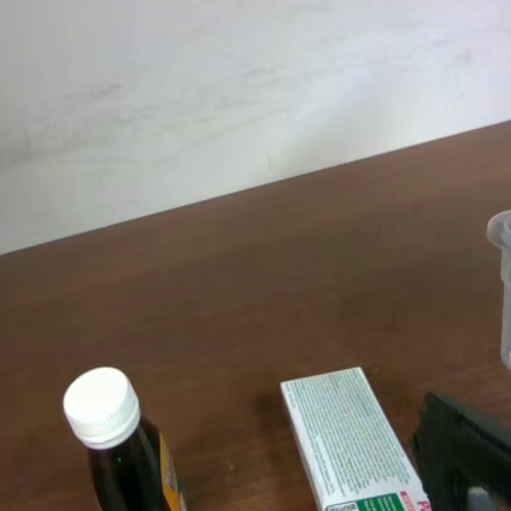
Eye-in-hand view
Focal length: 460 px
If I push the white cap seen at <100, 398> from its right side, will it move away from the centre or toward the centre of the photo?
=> Away from the centre
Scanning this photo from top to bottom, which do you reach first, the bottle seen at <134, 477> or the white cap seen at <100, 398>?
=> The white cap
